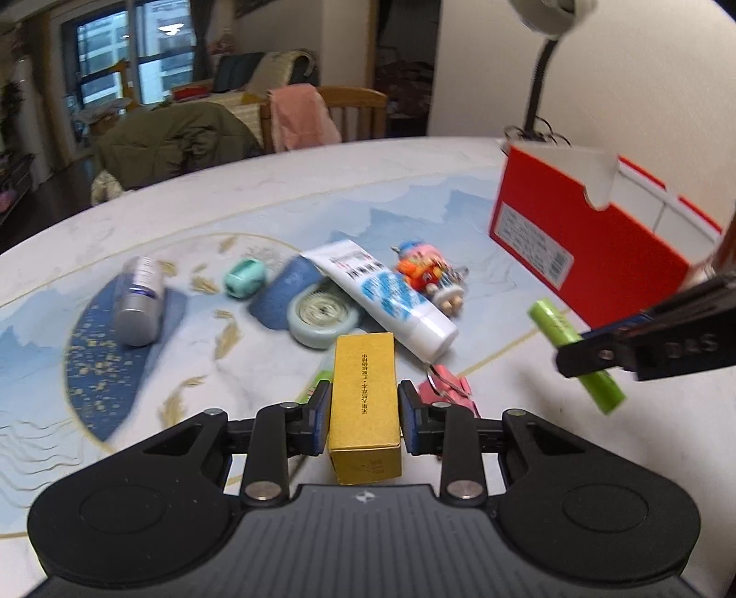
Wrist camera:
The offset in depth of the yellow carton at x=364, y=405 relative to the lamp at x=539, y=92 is -42 cm.
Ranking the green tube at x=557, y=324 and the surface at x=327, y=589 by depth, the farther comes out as the green tube at x=557, y=324.
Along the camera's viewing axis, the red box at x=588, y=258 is 25 cm out.
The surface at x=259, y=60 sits 211 cm from the camera.
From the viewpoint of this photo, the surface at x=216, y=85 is 306 cm away.
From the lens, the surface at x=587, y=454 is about 6 cm away.
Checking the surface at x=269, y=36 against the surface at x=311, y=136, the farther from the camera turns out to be the surface at x=269, y=36.
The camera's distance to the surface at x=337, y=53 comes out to 163 cm.
